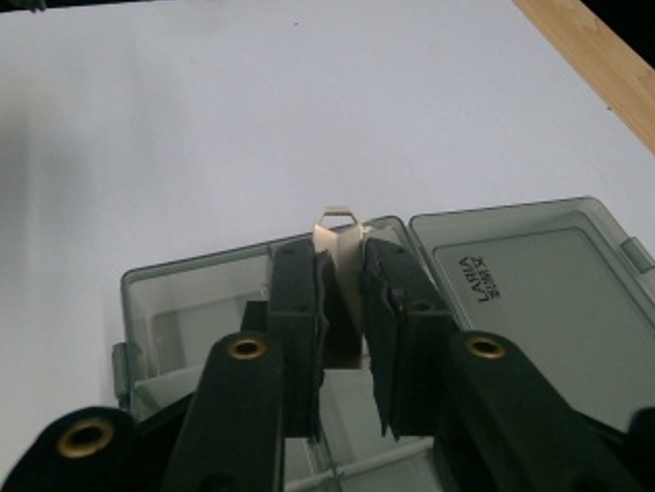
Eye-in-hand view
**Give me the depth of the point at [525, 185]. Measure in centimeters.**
29.7 centimeters.

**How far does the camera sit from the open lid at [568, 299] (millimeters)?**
It's 247 millimeters away.

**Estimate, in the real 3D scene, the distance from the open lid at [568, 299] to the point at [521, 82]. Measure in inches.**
The distance is about 7.4 inches.

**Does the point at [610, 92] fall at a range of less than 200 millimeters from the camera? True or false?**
False.

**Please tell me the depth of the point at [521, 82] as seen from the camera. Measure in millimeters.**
354 millimeters.

